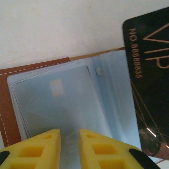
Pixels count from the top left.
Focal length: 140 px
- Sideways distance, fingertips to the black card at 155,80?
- 4.2 centimetres right
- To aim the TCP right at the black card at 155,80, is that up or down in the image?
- up
